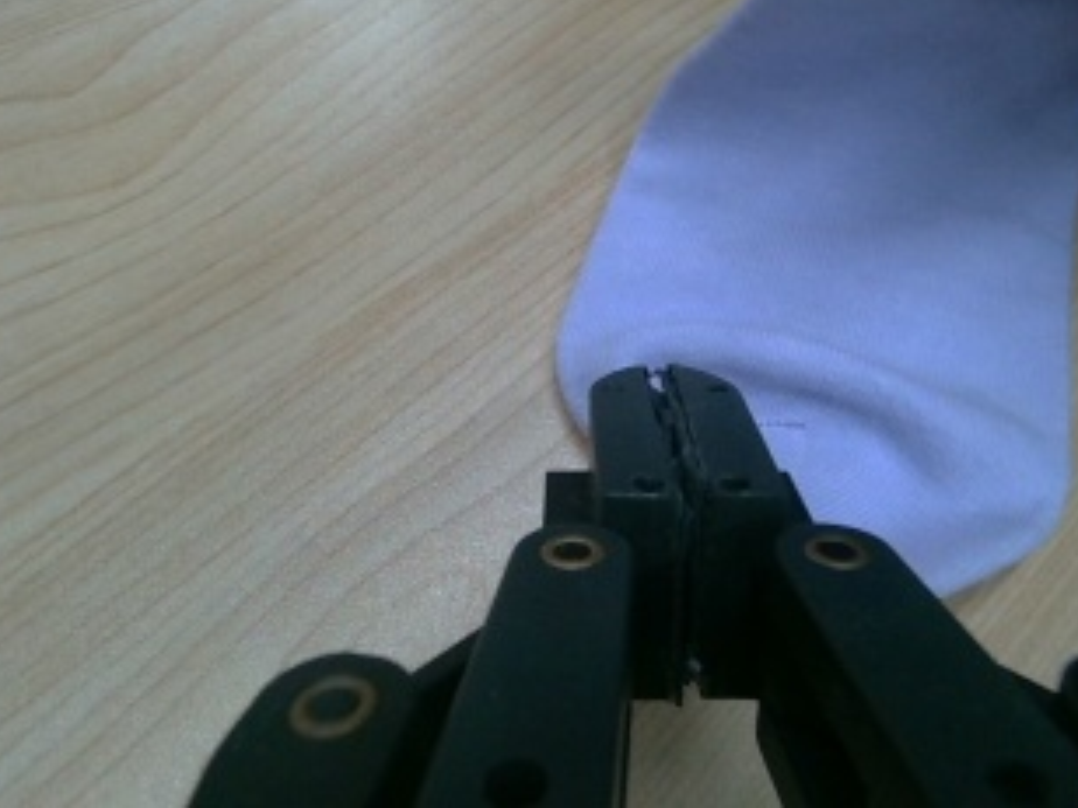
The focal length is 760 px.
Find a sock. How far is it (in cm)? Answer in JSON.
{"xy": [831, 253], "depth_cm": 12.3}
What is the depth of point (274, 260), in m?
0.127
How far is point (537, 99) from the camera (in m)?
0.148
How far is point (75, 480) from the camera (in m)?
0.107
